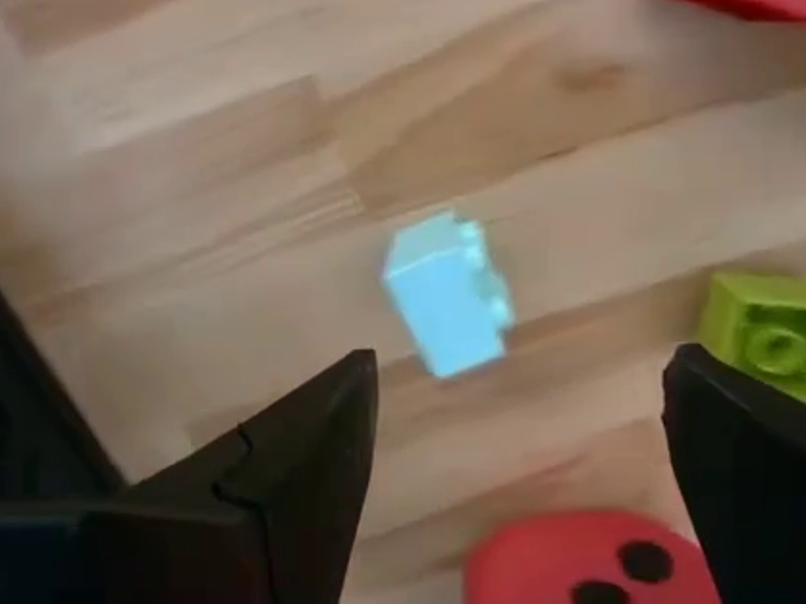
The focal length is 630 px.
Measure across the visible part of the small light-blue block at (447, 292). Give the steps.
Actual size ~ 4.3 cm
Edge pixels: (417, 222), (480, 365)
Size in the image = sqrt((480 - 417)**2 + (365 - 222)**2) = 156 px
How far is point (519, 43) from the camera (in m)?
0.161
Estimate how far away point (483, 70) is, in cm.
16.3
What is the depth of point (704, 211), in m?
0.178
